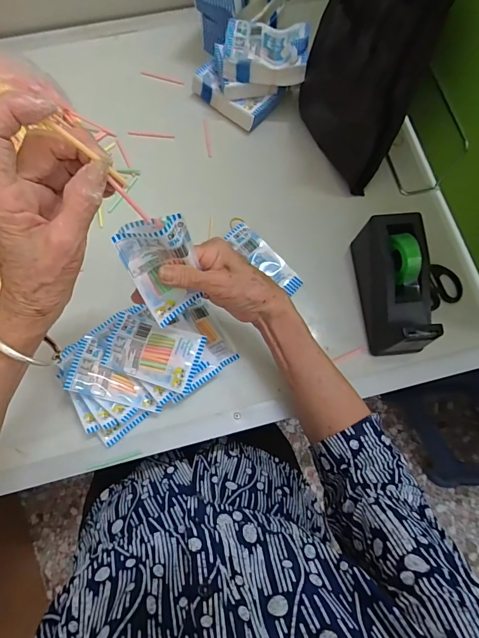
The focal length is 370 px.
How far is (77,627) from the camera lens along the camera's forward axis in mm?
239

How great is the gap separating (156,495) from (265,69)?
53.6 cm

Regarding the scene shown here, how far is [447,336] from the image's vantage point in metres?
0.447

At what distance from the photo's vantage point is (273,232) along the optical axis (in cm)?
51.7

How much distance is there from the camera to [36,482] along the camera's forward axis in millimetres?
382

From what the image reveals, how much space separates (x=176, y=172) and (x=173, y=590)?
19.33 inches

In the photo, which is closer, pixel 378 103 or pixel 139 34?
pixel 378 103

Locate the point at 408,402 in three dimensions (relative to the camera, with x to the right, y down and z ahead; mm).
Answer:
(479, 239, 1050)

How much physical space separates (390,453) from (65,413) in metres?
0.347

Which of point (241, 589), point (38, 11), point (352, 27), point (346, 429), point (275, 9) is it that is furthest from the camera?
point (38, 11)

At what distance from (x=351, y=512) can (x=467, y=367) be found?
0.767 ft

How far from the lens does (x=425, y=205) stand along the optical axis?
0.505 m

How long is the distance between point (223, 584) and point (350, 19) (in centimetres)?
52.8

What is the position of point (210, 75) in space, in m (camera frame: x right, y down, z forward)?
(-0.040, -0.329, 0.519)

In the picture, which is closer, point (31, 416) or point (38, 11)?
point (31, 416)

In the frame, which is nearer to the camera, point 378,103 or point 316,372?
point 316,372

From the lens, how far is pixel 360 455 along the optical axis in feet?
1.146

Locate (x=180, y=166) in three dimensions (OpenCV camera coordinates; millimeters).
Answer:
(-83, -213, 527)

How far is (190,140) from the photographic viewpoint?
527 mm

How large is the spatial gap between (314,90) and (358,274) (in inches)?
9.36

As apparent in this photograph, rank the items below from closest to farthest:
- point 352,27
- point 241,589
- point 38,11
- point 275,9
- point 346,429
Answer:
point 241,589 < point 346,429 < point 352,27 < point 275,9 < point 38,11

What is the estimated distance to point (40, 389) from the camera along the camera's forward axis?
40.2cm

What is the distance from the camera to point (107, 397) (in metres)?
0.383
